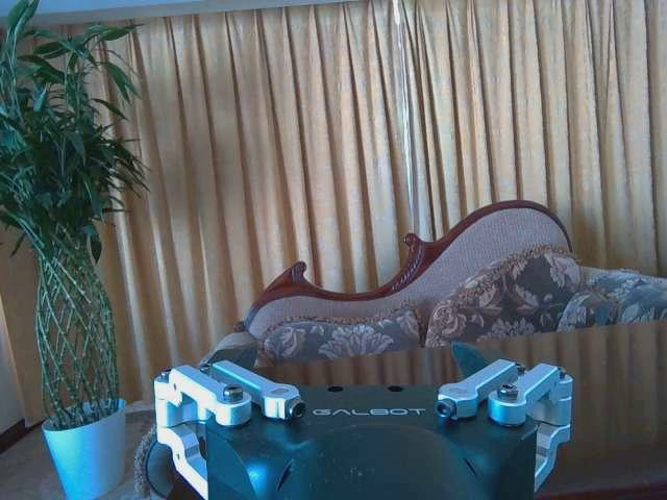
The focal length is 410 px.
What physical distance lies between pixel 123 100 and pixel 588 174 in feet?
9.489

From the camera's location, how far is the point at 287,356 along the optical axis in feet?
5.527

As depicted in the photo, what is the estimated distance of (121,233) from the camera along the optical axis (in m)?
2.446

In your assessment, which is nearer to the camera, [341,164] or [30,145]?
[30,145]

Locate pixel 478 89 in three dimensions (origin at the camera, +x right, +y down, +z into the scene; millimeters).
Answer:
(889, -1036, 2542)

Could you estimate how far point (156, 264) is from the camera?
247.1 centimetres

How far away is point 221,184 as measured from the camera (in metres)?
2.474

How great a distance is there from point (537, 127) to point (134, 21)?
8.189 ft

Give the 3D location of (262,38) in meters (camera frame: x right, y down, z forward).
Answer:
(-0.435, -1.286, 2.413)

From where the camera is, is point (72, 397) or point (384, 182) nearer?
point (72, 397)

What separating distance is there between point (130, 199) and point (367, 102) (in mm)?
1531

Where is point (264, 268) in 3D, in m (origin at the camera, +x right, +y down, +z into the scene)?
(-0.442, 0.079, 2.542)

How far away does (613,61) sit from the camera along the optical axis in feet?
8.488

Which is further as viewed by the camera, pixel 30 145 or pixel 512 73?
pixel 512 73

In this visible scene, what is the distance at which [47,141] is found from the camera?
1657 millimetres

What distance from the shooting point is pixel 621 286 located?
5.314 ft

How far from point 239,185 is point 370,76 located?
102.7cm

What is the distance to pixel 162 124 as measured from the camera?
2416mm

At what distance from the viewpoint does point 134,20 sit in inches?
92.39

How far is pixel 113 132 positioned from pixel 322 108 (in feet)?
4.036

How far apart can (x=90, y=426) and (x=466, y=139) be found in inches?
98.75
